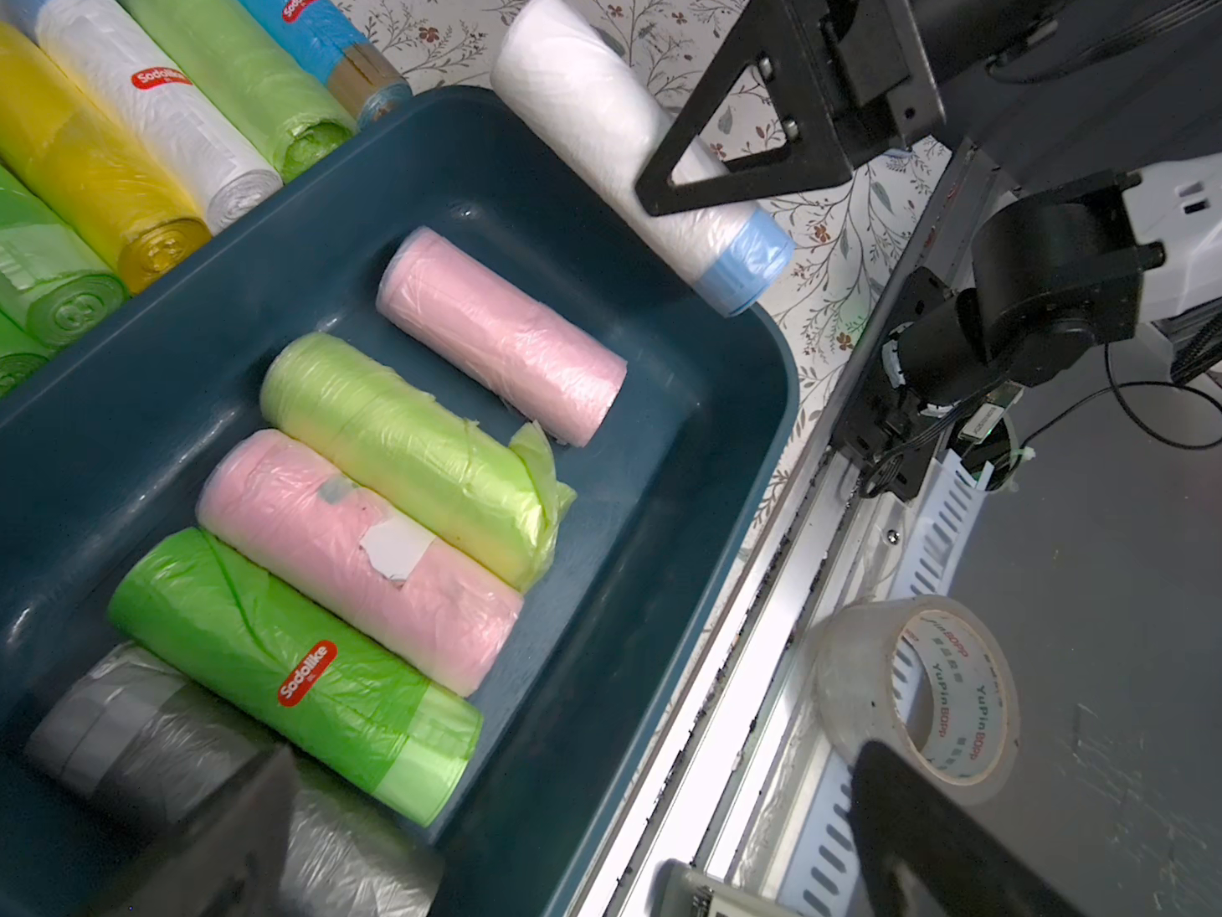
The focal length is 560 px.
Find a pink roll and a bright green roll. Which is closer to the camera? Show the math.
Pink roll: pixel (454, 306), depth ≈ 28.5 cm
Bright green roll: pixel (197, 603), depth ≈ 20.9 cm
Comparison: 20.9 < 28.5
Closer to the camera: bright green roll
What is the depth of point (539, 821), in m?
0.225
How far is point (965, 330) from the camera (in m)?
0.365
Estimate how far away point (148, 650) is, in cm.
20.8
